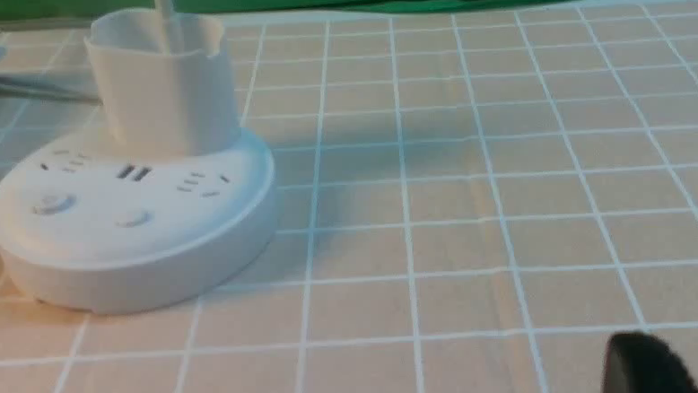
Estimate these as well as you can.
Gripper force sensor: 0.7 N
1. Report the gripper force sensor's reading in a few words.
0.7 N
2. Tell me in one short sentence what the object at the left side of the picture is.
It is a white device with a round base, slots on top and an upright cup-shaped part.
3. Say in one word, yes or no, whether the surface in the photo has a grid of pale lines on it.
Yes
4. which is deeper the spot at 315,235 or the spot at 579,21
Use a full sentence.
Checking the spot at 315,235 against the spot at 579,21, the farther from the camera turns out to be the spot at 579,21.
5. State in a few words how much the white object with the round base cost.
Can't tell from the photo.
